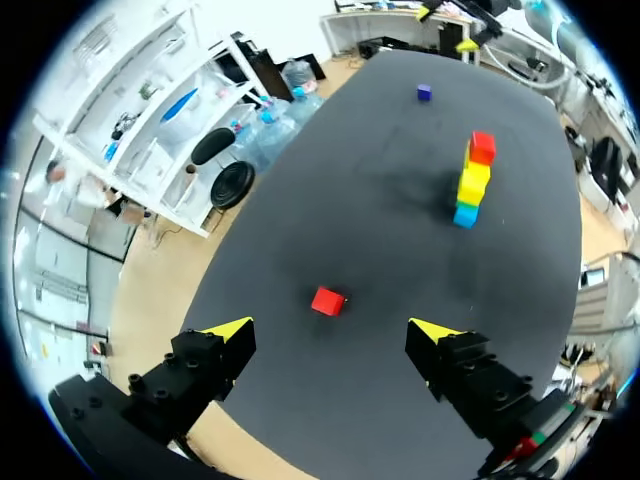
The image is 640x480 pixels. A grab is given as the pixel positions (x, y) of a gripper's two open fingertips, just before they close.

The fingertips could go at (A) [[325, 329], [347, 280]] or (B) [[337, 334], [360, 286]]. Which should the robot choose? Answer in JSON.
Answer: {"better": "A", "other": "slips"}

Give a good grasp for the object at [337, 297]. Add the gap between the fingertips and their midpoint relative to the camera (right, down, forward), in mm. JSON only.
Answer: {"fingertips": [[314, 295], [348, 309]], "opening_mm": 53, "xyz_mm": [2, 81, 286]}

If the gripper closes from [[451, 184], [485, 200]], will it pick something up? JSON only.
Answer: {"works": true}

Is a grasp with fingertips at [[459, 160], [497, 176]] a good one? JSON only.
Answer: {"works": true}

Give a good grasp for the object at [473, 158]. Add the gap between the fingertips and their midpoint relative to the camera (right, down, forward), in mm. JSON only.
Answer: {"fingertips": [[460, 161], [496, 176]], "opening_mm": 53, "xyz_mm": [187, -95, 203]}

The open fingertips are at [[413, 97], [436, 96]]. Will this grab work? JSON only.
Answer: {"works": true}

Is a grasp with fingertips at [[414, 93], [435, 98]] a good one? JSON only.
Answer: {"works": true}

